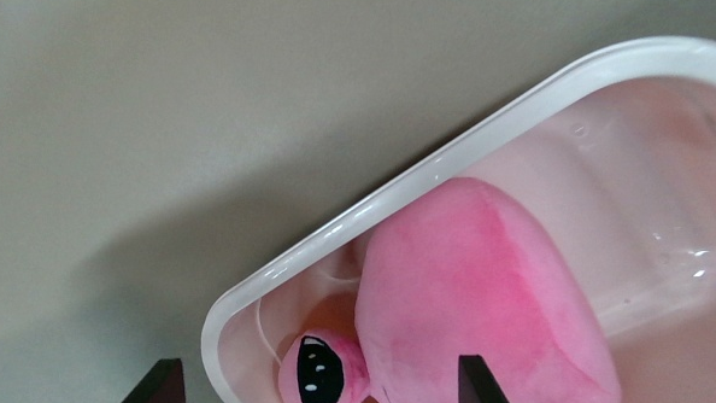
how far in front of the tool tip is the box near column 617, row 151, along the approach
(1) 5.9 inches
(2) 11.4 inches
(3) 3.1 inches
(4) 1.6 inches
(1) 5.9 inches
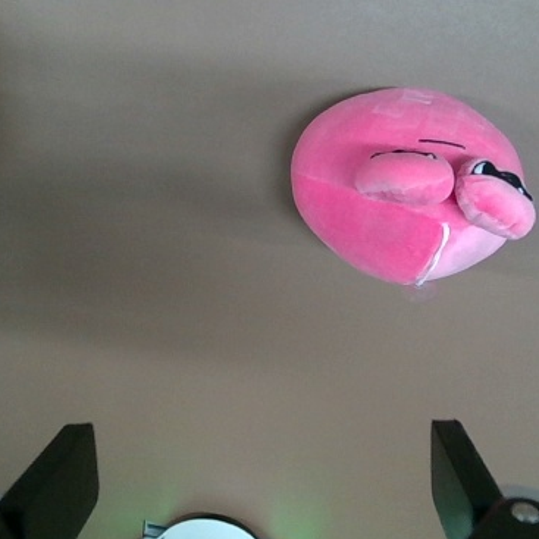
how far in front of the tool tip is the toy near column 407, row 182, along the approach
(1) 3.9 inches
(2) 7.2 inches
(2) 7.2 inches
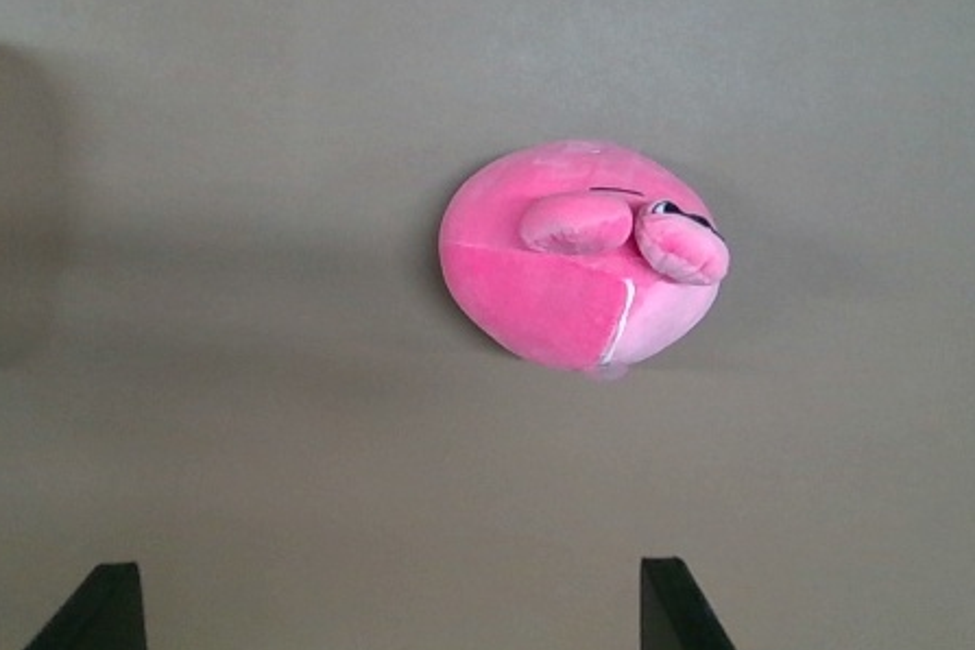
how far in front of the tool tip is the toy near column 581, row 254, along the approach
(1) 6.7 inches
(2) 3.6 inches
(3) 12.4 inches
(3) 12.4 inches
